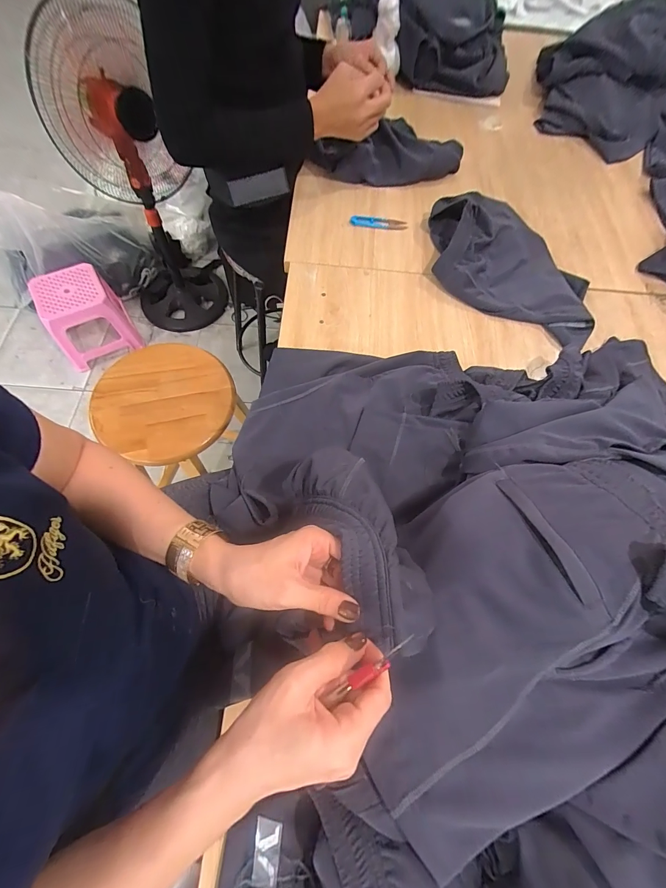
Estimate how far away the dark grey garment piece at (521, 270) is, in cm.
68.3
